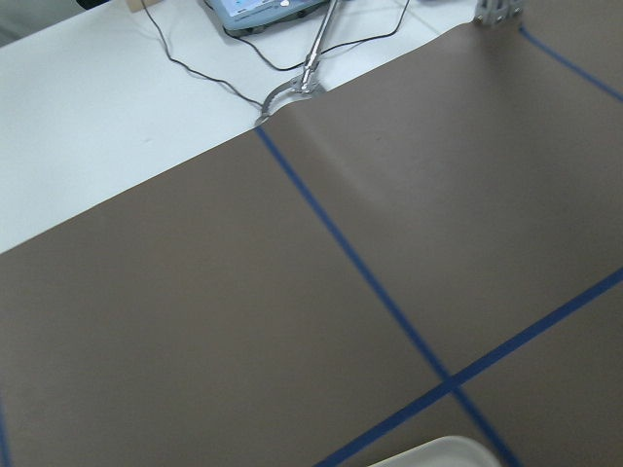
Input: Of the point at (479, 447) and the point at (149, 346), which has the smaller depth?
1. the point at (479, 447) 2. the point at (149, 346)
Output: 1
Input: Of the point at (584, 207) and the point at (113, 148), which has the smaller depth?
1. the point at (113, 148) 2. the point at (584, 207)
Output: 2
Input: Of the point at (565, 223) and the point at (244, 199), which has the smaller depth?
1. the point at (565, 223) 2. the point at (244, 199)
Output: 1
